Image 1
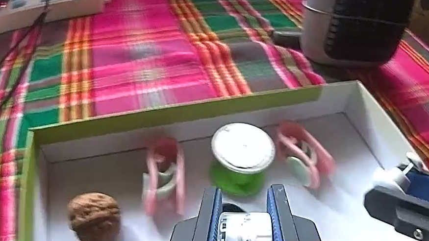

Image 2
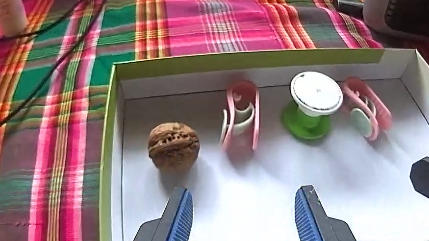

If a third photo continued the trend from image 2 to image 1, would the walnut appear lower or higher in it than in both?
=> lower
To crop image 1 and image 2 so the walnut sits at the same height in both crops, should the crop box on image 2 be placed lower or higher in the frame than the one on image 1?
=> higher
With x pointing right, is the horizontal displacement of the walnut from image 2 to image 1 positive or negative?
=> negative
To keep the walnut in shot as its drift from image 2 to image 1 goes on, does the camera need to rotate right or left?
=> left
